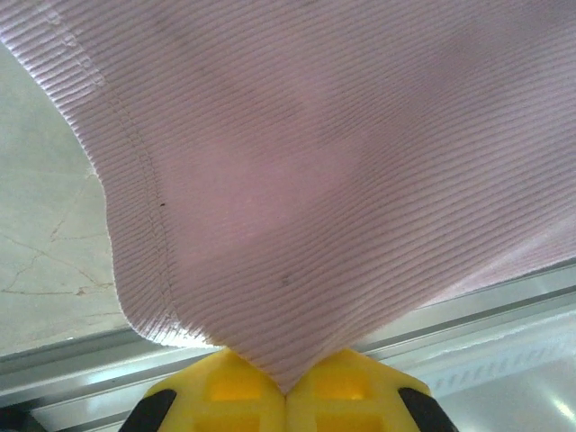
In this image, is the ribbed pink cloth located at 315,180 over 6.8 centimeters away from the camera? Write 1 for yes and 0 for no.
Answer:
1
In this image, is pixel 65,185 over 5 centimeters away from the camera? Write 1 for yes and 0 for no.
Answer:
1
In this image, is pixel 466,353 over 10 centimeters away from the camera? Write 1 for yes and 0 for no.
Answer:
1
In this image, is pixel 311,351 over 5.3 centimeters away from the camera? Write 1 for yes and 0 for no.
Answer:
1
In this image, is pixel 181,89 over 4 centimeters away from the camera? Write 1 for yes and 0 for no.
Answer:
1
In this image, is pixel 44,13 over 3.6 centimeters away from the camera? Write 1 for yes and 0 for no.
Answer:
1
